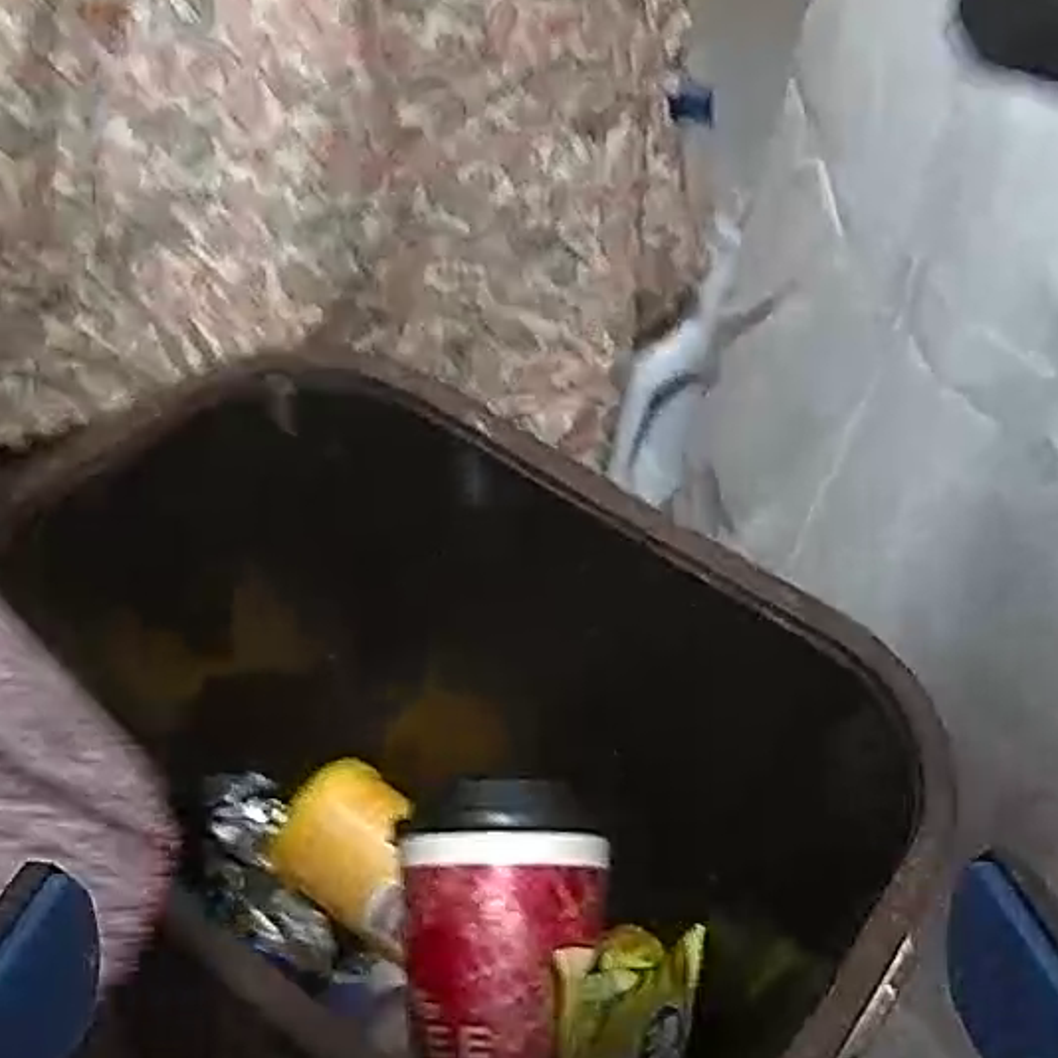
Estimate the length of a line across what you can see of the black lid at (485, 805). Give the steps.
Actual size ≈ 5.7 cm
Endpoints: (424, 806), (577, 804)
Size in pixels = sqrt((577 - 424)^2 + (806 - 804)^2) = 153 px
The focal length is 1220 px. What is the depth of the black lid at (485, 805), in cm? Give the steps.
Distance = focal length * actual size / size in pixels = 1220 * 5.7 / 153 = 45.5 cm
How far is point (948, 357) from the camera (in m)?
0.427
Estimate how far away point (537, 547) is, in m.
0.424
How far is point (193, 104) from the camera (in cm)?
60.7
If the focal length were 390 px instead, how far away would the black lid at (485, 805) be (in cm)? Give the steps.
Distance = focal length * actual size / size in pixels = 390 * 5.7 / 153 = 14.5 cm
